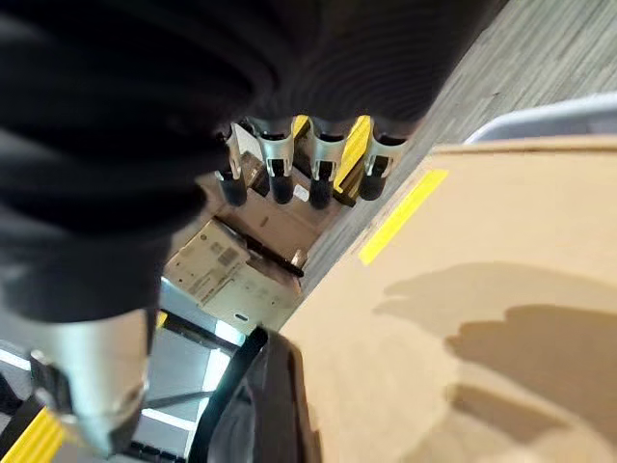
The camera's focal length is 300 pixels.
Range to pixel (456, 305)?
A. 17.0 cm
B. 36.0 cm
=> A
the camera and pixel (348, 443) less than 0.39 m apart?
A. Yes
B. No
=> A
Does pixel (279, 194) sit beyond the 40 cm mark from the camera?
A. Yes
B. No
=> B
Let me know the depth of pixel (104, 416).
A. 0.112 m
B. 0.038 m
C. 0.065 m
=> A
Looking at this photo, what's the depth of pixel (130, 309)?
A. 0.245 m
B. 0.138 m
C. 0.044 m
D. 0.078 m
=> D
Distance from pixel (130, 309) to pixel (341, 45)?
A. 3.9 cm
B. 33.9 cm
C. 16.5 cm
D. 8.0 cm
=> D
